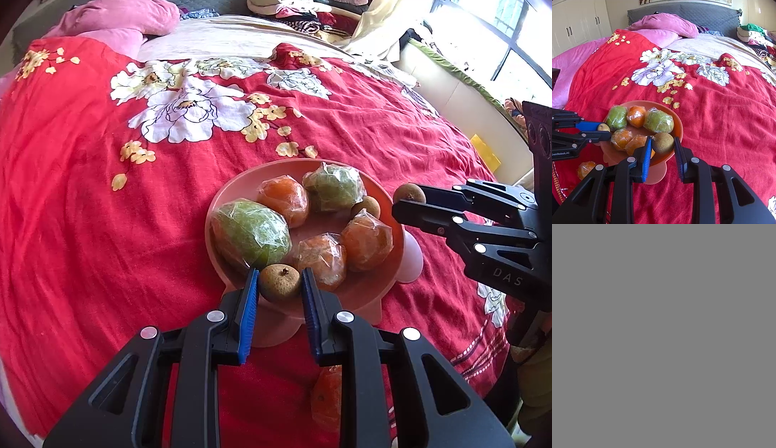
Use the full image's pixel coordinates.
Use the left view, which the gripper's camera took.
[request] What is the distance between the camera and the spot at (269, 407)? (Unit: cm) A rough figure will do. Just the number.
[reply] 10
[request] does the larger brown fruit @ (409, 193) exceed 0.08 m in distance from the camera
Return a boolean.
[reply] True
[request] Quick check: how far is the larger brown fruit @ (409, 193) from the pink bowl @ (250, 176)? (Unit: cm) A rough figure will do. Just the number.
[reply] 12
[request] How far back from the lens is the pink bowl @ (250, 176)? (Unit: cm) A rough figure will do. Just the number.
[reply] 17
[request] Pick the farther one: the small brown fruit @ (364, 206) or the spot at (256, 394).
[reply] small brown fruit @ (364, 206)
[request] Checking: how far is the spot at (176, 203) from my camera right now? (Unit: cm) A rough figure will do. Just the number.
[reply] 15
